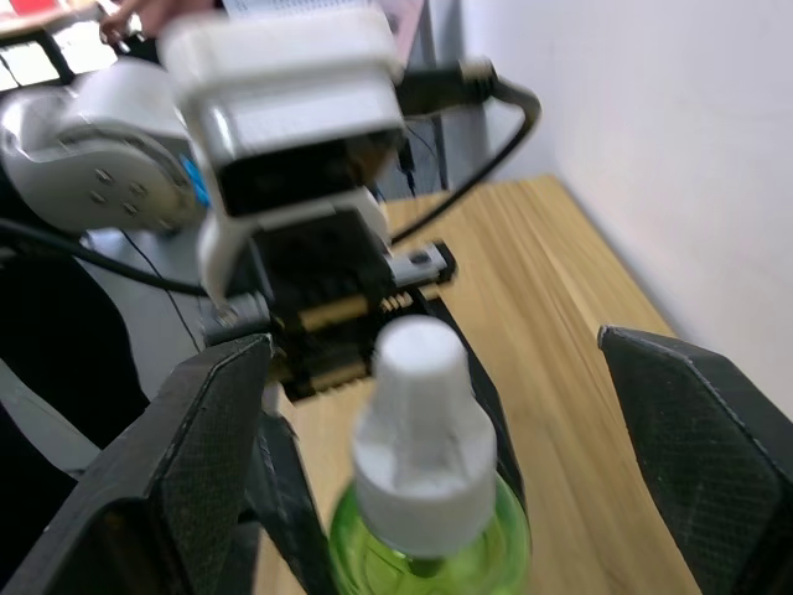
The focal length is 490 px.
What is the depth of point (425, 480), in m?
0.094
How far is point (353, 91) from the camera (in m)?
0.099
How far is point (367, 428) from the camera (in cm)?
10.0
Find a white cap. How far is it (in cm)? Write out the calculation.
Pixel: (425, 439)
Opposite edges: (354, 436), (495, 436)
Apparent size = 495 − 354 = 141 px
Actual size ≈ 2.9 cm
Depth = focal length × actual size ÷ apparent size = 490 × 2.9 ÷ 141 = 10.1 cm
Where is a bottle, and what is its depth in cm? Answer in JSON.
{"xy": [428, 521], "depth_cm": 9.5}
